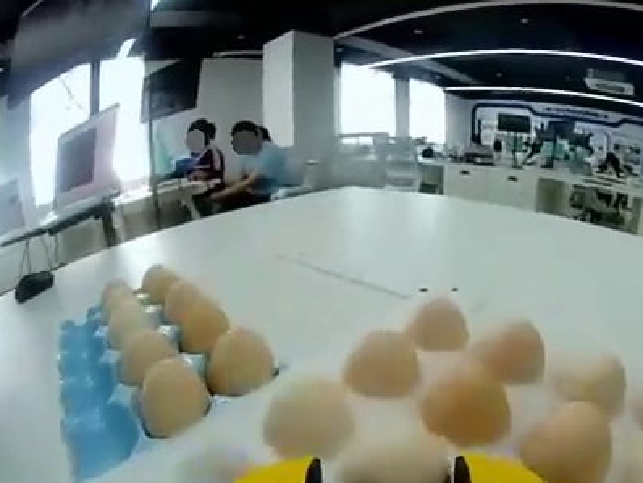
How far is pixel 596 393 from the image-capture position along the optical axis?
104 mm

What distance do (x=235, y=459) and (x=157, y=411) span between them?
0.05 metres

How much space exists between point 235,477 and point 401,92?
701.9 centimetres

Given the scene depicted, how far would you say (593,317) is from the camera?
0.826 feet

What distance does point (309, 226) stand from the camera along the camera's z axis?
25.51 inches

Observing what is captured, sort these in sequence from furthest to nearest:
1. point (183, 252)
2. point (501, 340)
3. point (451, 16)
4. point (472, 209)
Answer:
point (451, 16), point (472, 209), point (183, 252), point (501, 340)

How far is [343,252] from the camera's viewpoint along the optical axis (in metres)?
0.48

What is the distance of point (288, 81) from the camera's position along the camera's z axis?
4.16 meters

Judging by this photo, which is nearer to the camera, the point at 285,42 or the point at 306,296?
the point at 306,296

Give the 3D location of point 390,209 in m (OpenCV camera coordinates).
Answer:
(0.155, -0.076, 0.769)

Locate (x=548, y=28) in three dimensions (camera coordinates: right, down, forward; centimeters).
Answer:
(258.3, -289.6, 297.7)

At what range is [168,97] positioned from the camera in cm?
180.1

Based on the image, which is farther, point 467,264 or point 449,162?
point 449,162

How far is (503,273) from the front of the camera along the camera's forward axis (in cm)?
37.4

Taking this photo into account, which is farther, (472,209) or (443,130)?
(443,130)

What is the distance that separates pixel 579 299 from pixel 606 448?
27.3 centimetres

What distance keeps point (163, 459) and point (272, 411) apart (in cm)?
5.8

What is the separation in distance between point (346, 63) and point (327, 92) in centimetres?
168.2

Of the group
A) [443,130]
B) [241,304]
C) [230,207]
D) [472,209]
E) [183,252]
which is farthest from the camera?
[443,130]

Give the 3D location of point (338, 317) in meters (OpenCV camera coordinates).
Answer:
(0.015, 0.069, 0.305)

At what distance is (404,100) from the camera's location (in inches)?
245.96

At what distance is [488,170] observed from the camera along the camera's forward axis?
233.0 centimetres

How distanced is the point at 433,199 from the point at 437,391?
818 mm
